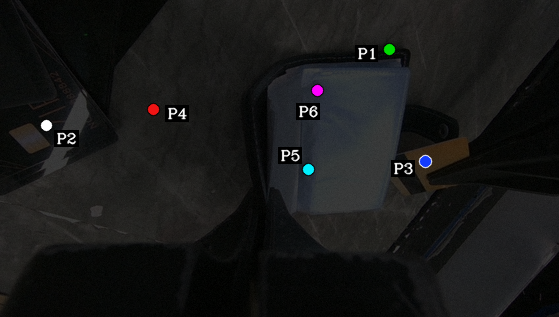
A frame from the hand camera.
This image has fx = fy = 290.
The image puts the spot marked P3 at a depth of 19.6 cm.
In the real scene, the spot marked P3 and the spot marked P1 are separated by 7.9 cm, point to point.
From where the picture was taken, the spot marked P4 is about 13.7 cm away.
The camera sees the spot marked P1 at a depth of 17.9 cm.
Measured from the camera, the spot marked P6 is 15.3 cm away.
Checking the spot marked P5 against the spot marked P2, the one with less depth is the spot marked P2.
